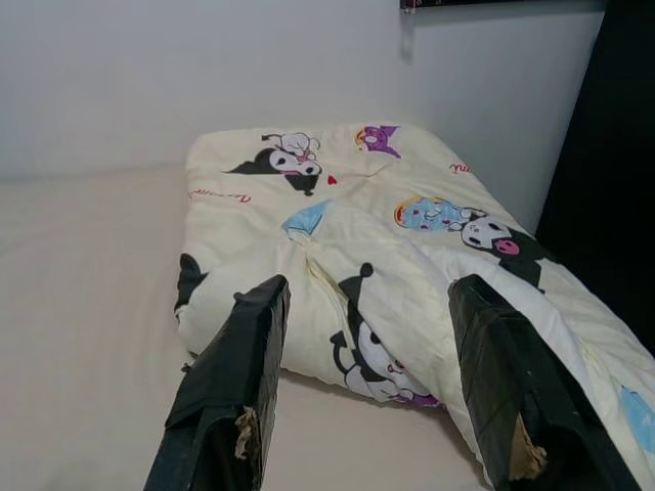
[request] Order the spot at (492, 204) and the spot at (436, 75) by distance to the camera: which is closest?
[reply] the spot at (492, 204)
[request] depth from camera for the spot at (40, 117)
(in millimetres) A rough figure will do.
[reply] about 906mm
[request] how far away is the spot at (40, 117) from the spot at (436, 75)
(in millimetres) A rough figure will do.
[reply] about 910mm
